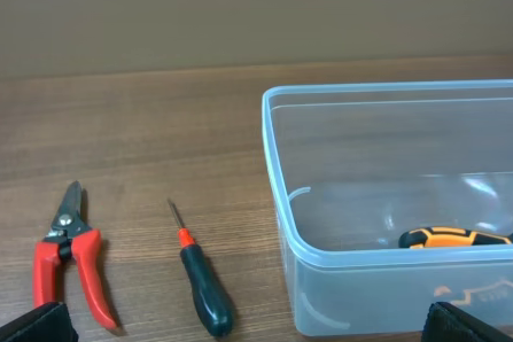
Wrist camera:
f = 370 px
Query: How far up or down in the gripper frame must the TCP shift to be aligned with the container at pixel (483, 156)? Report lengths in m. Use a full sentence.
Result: The up/down move of the end effector in its own frame that lines it up with the container at pixel (483, 156) is 0.060 metres down.
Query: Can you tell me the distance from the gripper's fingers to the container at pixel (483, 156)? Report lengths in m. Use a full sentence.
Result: The gap between the jaw tips and the container at pixel (483, 156) is about 0.360 metres.
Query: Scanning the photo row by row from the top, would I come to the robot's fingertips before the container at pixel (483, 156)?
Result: No.
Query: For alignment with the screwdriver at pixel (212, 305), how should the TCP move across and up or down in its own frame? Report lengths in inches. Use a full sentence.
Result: Aligning the claw with the screwdriver at pixel (212, 305) in the gripper frame takes 1.0 inches left and 4.2 inches down.
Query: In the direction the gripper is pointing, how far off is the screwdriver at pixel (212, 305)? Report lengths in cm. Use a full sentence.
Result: The screwdriver at pixel (212, 305) lies ahead of the gripper tips, along the gripper axis, by 11.7 centimetres.
